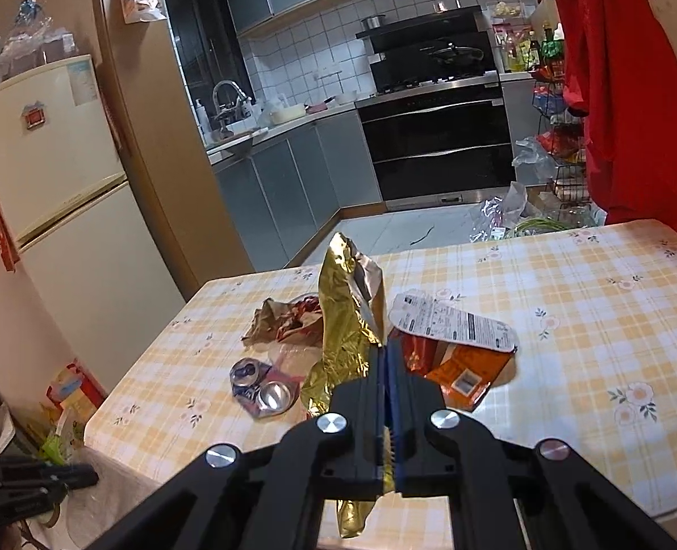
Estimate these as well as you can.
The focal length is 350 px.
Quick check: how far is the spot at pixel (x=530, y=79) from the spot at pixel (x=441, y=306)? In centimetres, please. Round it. Roughly 174 centimetres.
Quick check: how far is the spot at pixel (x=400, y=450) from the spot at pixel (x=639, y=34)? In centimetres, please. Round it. Roughly 77 centimetres.
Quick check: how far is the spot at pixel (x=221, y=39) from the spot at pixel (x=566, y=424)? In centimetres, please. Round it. Roughly 325 centimetres.
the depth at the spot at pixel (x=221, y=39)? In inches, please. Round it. 93 inches.
